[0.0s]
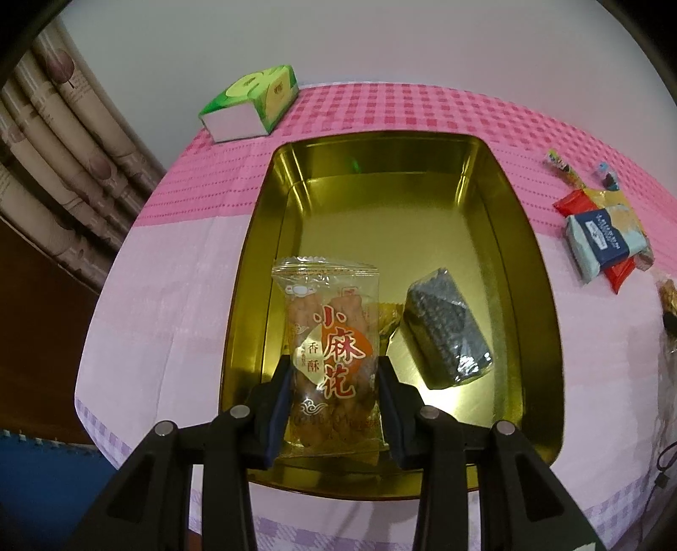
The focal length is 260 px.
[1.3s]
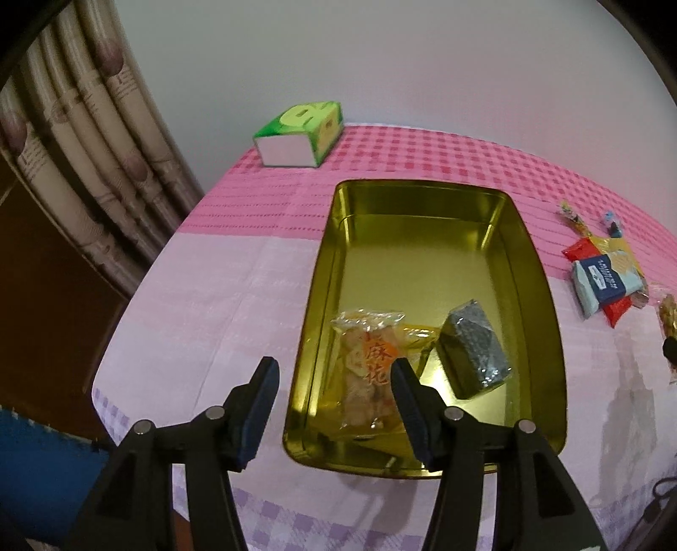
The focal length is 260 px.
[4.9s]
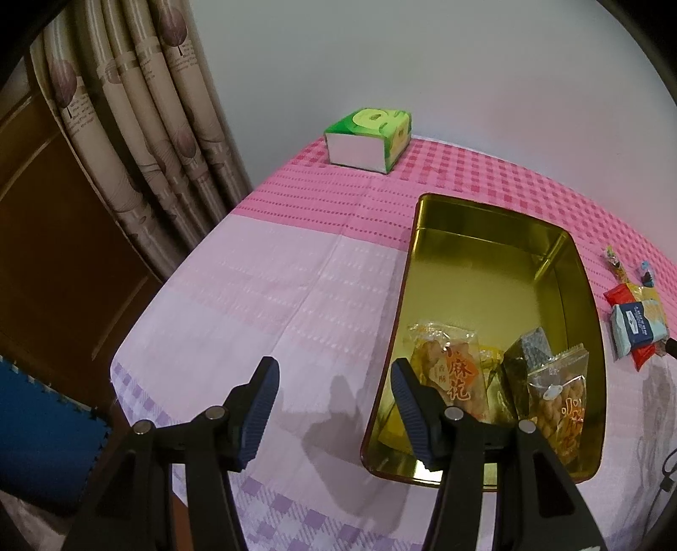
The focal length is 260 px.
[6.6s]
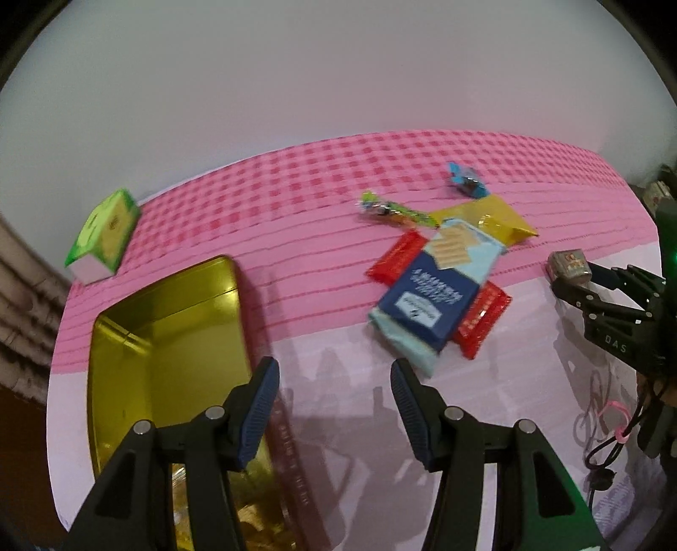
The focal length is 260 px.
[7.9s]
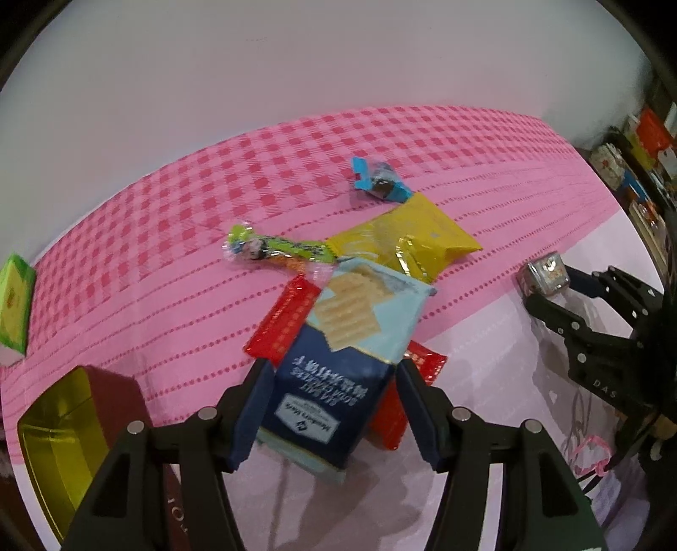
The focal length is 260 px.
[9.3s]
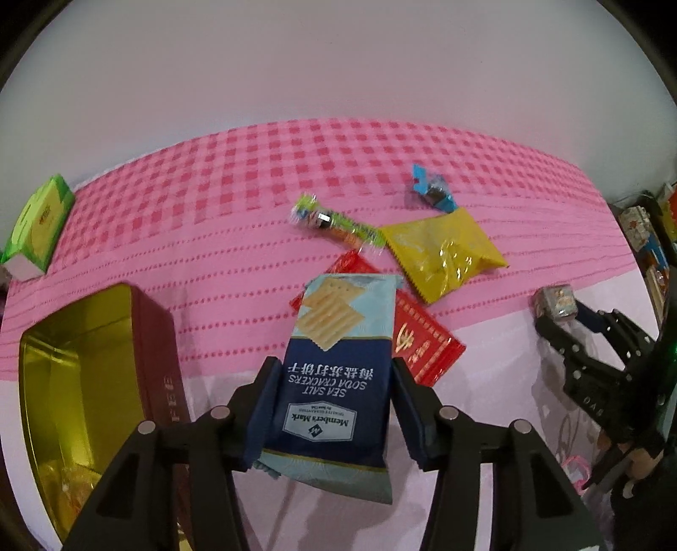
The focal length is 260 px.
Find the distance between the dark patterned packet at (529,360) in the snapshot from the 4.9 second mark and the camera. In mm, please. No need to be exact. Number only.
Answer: 139
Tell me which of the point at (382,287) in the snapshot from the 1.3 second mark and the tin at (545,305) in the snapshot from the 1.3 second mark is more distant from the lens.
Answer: point at (382,287) in the snapshot from the 1.3 second mark
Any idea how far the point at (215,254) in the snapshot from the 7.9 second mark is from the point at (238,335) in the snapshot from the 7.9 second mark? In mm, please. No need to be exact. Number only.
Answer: 70
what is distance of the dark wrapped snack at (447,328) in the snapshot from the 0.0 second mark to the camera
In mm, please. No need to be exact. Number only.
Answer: 122
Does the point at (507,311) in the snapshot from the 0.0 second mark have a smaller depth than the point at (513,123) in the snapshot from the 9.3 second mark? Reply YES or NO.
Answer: YES
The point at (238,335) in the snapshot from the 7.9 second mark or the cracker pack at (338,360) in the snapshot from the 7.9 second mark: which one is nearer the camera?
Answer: cracker pack at (338,360) in the snapshot from the 7.9 second mark
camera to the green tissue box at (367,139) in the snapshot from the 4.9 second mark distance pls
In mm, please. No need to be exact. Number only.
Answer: 306
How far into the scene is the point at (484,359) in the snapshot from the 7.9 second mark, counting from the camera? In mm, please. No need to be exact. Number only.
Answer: 148
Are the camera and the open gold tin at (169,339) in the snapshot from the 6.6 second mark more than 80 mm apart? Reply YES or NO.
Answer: YES
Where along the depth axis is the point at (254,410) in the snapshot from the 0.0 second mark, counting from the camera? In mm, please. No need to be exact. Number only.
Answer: 79
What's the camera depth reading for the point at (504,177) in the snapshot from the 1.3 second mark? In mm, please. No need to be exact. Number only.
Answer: 288
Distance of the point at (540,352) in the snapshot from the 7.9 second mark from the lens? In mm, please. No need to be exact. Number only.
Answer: 147
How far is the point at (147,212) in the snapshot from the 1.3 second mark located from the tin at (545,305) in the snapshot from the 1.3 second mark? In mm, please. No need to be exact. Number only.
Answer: 872
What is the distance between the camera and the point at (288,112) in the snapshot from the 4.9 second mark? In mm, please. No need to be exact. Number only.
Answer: 503
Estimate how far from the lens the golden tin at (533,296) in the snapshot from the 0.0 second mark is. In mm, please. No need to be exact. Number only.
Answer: 123
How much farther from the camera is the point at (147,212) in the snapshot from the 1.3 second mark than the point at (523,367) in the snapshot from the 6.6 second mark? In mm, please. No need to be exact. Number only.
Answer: 443
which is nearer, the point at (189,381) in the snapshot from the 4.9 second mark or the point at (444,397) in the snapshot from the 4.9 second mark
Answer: point at (444,397) in the snapshot from the 4.9 second mark
